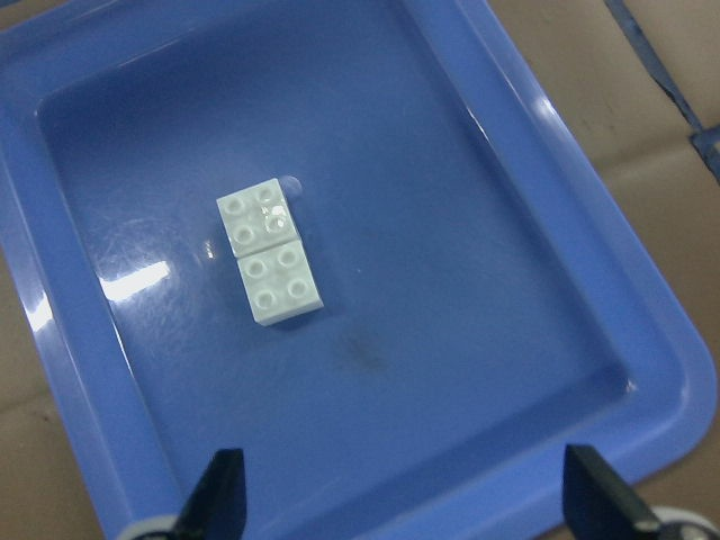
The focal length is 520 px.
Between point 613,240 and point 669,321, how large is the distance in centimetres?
4.2

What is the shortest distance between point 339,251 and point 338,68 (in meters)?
0.105

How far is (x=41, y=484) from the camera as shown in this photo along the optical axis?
9.81 inches

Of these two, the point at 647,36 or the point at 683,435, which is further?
the point at 647,36

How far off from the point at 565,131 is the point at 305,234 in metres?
0.135

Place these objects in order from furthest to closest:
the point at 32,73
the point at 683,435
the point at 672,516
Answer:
the point at 32,73 → the point at 672,516 → the point at 683,435

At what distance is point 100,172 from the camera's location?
0.283 meters

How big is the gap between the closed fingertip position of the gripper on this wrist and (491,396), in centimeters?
10.1

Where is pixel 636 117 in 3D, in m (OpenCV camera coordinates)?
(0.145, -0.081, 0.277)

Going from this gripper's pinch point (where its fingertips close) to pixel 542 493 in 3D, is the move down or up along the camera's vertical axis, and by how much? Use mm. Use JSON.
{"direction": "down", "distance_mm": 34}

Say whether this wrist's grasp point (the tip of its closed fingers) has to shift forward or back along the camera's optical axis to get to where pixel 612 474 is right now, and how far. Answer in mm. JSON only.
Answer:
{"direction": "back", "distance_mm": 34}

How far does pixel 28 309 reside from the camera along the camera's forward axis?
9.28 inches

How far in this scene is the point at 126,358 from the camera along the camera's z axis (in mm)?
259

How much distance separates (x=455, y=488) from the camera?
24.0 centimetres

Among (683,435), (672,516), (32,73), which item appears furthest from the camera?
(32,73)

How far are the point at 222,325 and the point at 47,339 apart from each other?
2.99 inches

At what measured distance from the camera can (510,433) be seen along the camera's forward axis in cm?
24.4

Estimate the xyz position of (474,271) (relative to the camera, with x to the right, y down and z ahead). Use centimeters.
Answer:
(5.6, 0.1, 26.1)

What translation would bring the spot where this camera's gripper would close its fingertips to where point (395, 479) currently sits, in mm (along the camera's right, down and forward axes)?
(4, 39, 82)

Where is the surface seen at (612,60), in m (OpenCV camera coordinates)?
(0.137, -0.115, 0.286)

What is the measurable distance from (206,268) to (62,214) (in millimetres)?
83

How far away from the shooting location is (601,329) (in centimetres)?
25.1

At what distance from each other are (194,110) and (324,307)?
133 mm

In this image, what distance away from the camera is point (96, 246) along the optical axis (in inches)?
10.76

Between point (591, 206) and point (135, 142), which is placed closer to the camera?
point (591, 206)

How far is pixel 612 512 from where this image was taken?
0.116 metres

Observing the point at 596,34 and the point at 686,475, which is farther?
the point at 596,34
